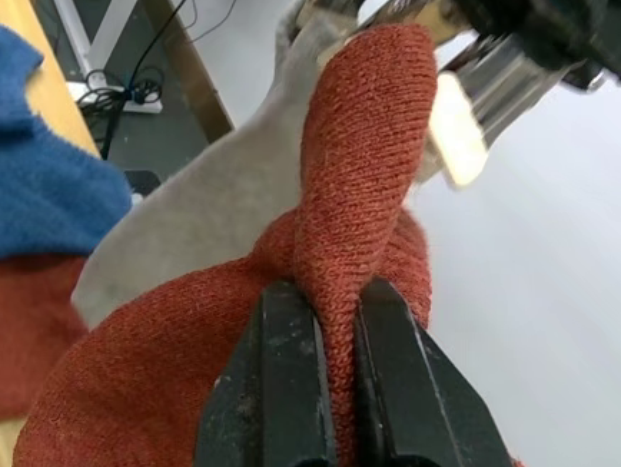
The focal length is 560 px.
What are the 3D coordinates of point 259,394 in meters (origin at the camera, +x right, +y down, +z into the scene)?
(-0.006, 0.019, 0.066)

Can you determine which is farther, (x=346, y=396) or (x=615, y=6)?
(x=615, y=6)

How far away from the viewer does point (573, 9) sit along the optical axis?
0.349 ft

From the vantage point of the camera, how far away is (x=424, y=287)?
0.106 metres

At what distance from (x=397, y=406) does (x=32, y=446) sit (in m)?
0.092

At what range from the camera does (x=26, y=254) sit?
269 millimetres

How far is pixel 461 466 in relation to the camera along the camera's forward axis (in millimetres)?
61

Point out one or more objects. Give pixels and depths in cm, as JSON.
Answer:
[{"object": "rust-red sock", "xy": [365, 172], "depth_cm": 8.1}]

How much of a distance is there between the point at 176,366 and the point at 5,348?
177mm

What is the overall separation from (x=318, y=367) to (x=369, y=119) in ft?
0.120

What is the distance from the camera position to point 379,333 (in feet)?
0.242

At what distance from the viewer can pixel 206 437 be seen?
0.208ft

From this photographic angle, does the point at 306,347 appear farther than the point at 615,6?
No

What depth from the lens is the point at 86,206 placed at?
0.297 metres

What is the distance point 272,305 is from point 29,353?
215 mm

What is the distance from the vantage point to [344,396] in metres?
0.074

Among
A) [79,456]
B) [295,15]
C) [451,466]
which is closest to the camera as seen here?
[451,466]

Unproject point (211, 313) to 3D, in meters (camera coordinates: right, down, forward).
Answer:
(-0.019, 0.015, 0.106)
